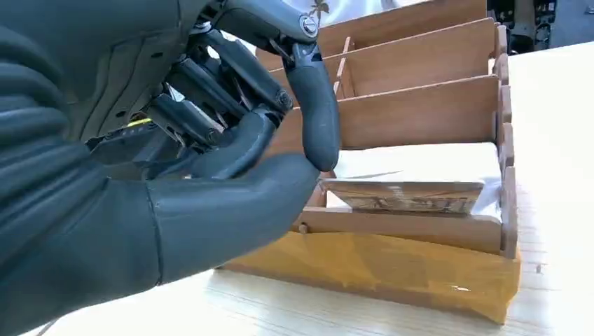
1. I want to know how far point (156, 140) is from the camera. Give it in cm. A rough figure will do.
About 45 cm
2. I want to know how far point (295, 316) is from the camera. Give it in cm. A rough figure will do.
About 19 cm
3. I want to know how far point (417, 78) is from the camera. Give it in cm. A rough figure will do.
About 22 cm
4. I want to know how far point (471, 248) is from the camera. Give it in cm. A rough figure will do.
About 14 cm
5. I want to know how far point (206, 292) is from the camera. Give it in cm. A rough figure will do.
About 23 cm
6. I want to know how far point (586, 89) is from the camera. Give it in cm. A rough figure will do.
About 32 cm
